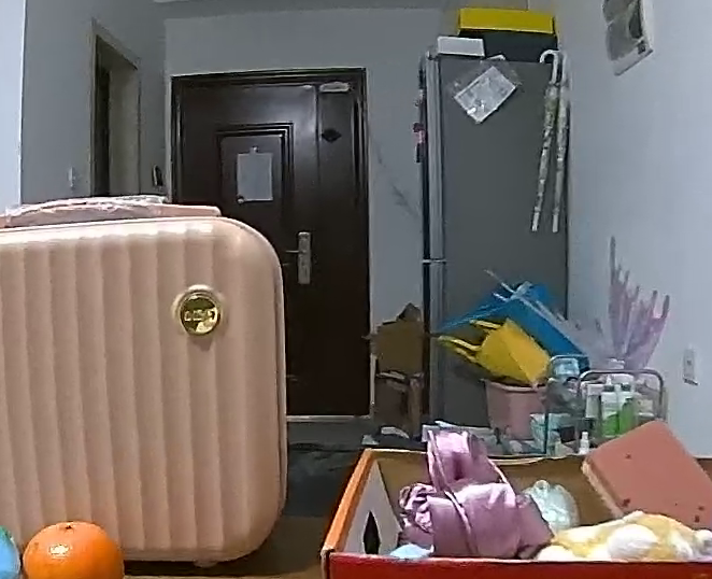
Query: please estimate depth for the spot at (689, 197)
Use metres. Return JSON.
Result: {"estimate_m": 1.92}
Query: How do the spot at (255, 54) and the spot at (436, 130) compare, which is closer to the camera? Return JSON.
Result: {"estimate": "spot at (436, 130)"}
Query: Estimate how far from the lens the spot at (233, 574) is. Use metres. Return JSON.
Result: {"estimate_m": 0.52}
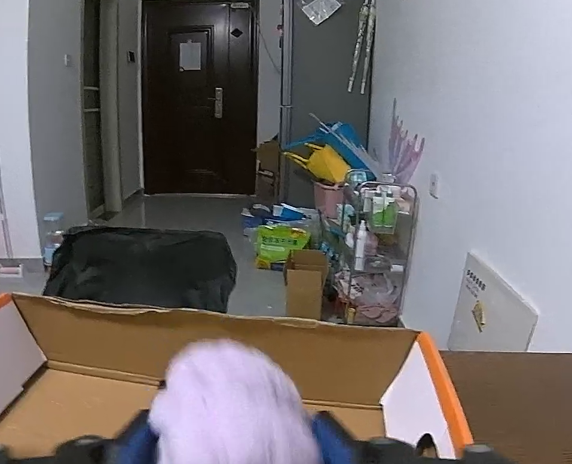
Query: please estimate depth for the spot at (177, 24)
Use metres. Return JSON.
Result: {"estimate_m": 4.11}
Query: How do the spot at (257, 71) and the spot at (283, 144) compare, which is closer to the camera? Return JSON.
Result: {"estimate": "spot at (283, 144)"}
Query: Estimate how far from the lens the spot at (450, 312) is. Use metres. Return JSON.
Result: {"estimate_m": 1.41}
